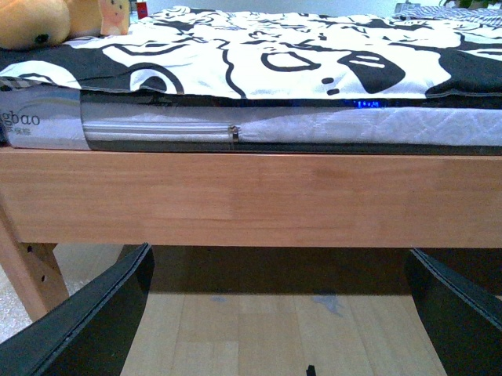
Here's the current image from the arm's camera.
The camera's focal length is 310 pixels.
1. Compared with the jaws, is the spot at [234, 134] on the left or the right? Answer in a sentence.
Aligning the TCP with the spot at [234, 134] requires a shift to the left.
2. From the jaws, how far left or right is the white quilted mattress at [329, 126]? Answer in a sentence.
The left-right offset of the white quilted mattress at [329, 126] with respect to the end effector is 92 mm right.
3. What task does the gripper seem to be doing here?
It seems to be approaching a bed, perhaps to tidy the bedding, but it isn't holding anything yet.
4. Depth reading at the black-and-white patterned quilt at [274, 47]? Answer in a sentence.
The z-distance from the camera to the black-and-white patterned quilt at [274, 47] is 471 mm.
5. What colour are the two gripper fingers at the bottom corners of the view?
Black
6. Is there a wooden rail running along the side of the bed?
Yes, there is.
